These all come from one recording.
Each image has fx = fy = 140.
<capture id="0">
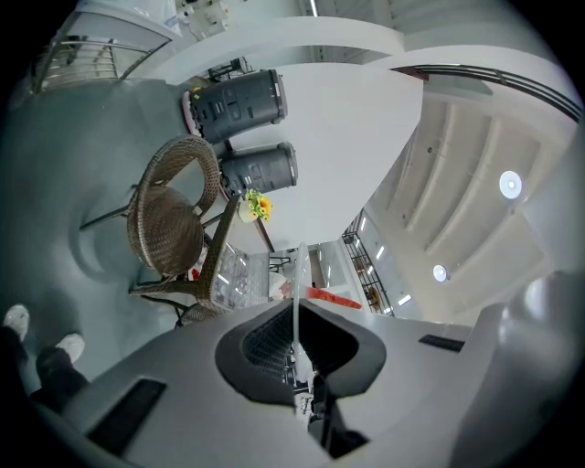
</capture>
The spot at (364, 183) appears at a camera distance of 2.60 metres.
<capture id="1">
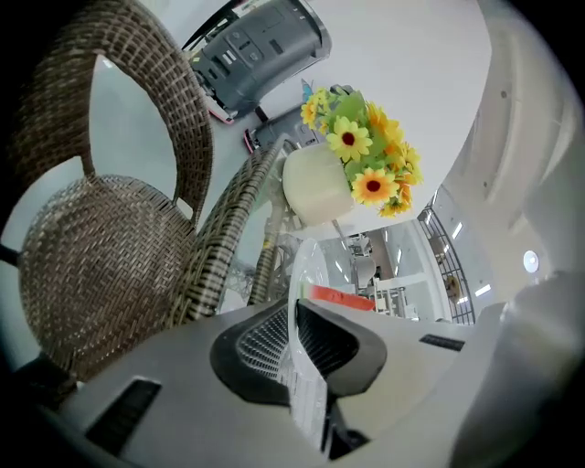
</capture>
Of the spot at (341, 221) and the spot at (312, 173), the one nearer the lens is the spot at (312, 173).
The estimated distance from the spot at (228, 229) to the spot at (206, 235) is 0.03 metres.
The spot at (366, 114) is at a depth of 0.09 metres.
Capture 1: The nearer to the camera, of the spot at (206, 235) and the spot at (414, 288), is the spot at (206, 235).
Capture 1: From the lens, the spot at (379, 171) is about 0.08 metres away.
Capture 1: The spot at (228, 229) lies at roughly 0.08 metres from the camera.
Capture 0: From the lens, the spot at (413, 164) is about 4.21 metres away.
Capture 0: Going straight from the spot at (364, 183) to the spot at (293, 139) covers 1.67 metres.
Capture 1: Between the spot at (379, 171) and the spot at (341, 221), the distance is 2.98 metres.
